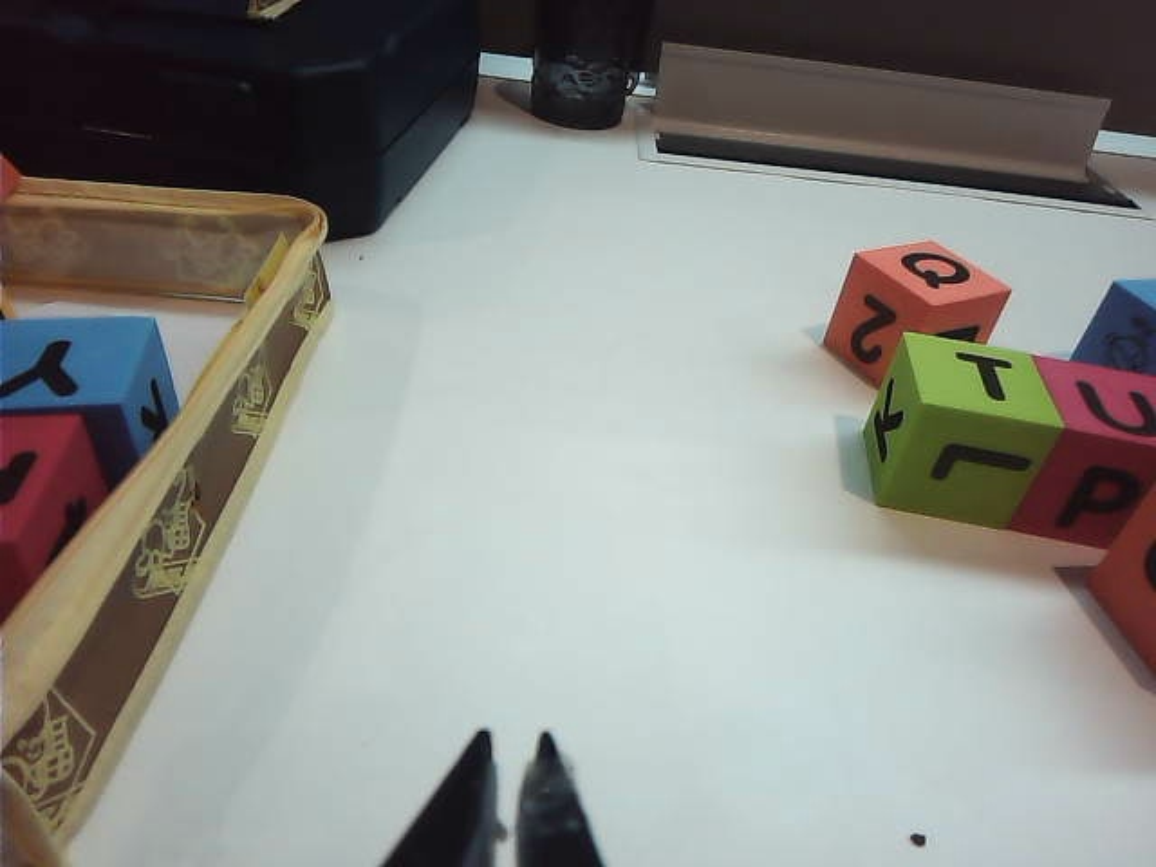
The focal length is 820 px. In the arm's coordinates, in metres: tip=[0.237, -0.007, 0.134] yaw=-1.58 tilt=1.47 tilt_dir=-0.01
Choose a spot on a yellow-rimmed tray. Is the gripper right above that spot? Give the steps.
Yellow-rimmed tray: pixel (172, 490)
Going straight down, the gripper lands: below the image
Error right in the image: about -0.105 m
Error up in the image: about 0.124 m
Image right, in the arm's axes = (cos(yaw), sin(yaw)) = (cos(-1.58), sin(-1.58)) = (-0.009, -1.000)
Image up, in the arm's axes = (-sin(yaw), cos(yaw)) = (1.000, -0.009)
Move = error right * image right + error up * image up = -0.105 * (-0.009, -1.000) + 0.124 * (1.000, -0.009) = (0.125, 0.104) m
New position = tip + move = (0.237, -0.007) + (0.125, 0.104) = (0.362, 0.097) m
Length of the move = sqrt(0.125^2 + 0.104^2) = 0.163 m
Lined up (within 0.02 m)? 0.163 >= 0.02, so no
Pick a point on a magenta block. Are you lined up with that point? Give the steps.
Magenta block: pixel (1106, 454)
Going straight down, the gripper lands: below the image
Error right in the image: about 0.192 m
Error up in the image: about 0.181 m
Image right, in the arm's axes = (cos(yaw), sin(yaw)) = (cos(-1.58), sin(-1.58)) = (-0.009, -1.000)
Image up, in the arm's axes = (-sin(yaw), cos(yaw)) = (1.000, -0.009)
Move = error right * image right + error up * image up = 0.192 * (-0.009, -1.000) + 0.181 * (1.000, -0.009) = (0.179, -0.194) m
New position = tip + move = (0.237, -0.007) + (0.179, -0.194) = (0.416, -0.201) m
Length of the move = sqrt(0.179^2 + (-0.194)^2) = 0.264 m
Lined up (within 0.02 m)? 0.264 >= 0.02, so no
